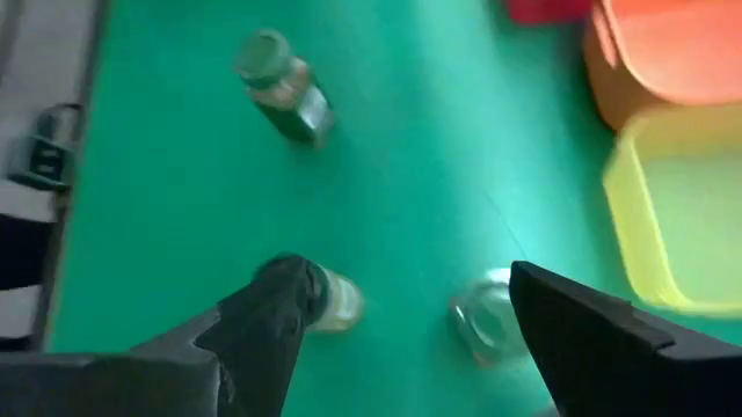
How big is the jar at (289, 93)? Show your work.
Physical span: about 10.5 cm
Opposite edges: (244, 43), (326, 135)
Apparent span = sqrt((326 - 244)^2 + (135 - 43)^2) = 123 px
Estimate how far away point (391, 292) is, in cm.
30.6
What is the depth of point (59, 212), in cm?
40.0
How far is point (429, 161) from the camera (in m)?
0.336
